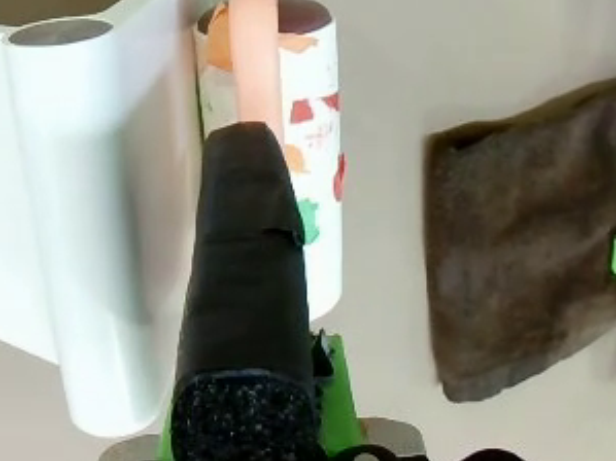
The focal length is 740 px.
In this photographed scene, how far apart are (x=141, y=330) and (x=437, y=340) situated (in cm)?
22.9

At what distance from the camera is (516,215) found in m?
0.359

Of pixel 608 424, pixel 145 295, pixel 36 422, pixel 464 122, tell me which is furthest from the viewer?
pixel 608 424

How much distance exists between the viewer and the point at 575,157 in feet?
1.194

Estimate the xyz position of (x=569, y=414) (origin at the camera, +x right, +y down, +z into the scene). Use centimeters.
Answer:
(19.5, 13.5, 51.8)

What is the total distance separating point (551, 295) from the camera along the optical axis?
0.398 meters

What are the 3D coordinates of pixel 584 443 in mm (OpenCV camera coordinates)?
(224, 170, 556)

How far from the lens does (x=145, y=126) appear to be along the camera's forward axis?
0.557ft

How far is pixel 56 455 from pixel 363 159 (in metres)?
0.188

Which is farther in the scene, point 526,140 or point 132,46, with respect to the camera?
point 526,140

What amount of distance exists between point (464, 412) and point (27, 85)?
1.198 ft

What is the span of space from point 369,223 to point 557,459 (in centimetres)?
33.0

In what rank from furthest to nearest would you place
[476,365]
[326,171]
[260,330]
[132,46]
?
[476,365] > [326,171] > [132,46] > [260,330]

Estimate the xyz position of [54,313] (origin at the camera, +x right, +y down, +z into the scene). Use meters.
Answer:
(-0.062, 0.021, 0.176)

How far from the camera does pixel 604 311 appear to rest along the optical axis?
43.1cm

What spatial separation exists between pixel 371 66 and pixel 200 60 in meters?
0.104

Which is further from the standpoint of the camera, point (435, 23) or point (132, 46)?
point (435, 23)

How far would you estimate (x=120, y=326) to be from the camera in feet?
0.583

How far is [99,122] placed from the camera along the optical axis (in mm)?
151

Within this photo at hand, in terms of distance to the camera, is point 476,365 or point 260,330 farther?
point 476,365

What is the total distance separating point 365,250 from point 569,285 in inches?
5.54

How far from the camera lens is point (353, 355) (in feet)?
1.201

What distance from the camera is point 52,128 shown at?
0.148 m
